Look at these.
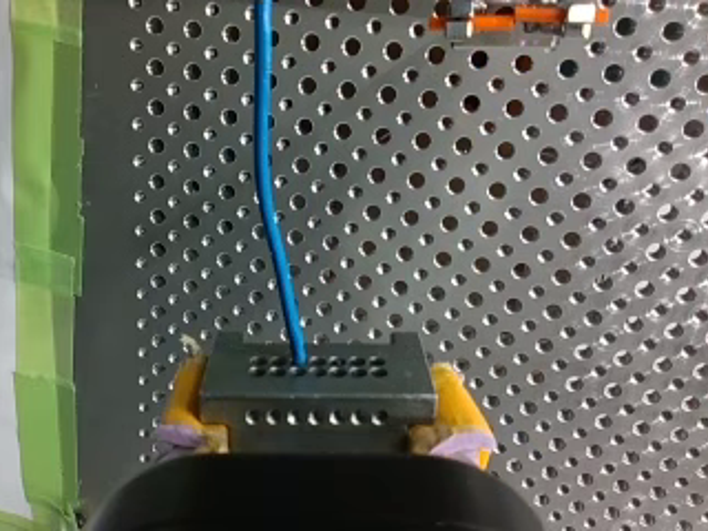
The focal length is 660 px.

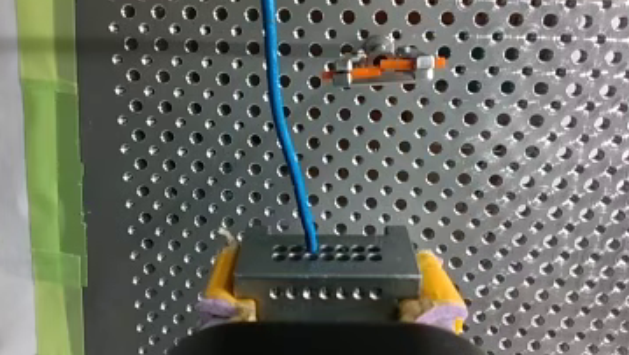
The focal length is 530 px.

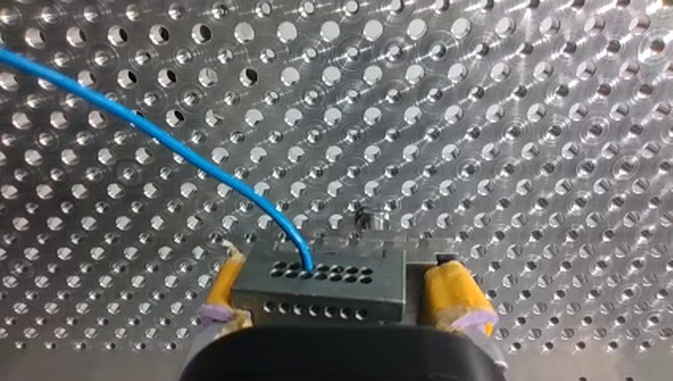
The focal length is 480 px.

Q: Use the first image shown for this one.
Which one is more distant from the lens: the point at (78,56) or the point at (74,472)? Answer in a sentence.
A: As for the point at (78,56) and the point at (74,472), the farther away is the point at (74,472).
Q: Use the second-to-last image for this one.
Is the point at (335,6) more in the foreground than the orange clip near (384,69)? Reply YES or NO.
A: NO.
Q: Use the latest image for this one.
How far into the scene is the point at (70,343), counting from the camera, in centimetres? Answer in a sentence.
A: The estimated depth of the point at (70,343) from the camera is 30.6 cm.
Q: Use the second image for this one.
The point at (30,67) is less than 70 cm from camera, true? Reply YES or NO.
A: YES.
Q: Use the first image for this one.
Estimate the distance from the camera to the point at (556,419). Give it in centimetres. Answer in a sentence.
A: The point at (556,419) lies at roughly 37.5 cm from the camera.
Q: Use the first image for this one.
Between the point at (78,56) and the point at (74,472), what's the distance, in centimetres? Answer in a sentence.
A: The point at (78,56) and the point at (74,472) are 27.5 cm apart.
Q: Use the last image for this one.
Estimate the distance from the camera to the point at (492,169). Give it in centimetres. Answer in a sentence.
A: From where the picture was taken, the point at (492,169) is about 24.4 cm away.
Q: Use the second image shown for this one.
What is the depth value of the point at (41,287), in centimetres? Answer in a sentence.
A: The point at (41,287) has a depth from the camera of 40.4 cm.
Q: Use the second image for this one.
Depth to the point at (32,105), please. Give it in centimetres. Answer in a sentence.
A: The estimated depth of the point at (32,105) from the camera is 36.7 cm.
